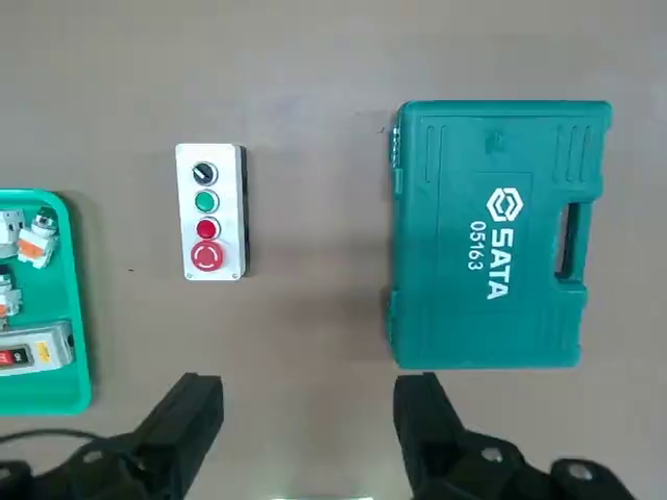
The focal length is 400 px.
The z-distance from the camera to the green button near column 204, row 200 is 19 in.
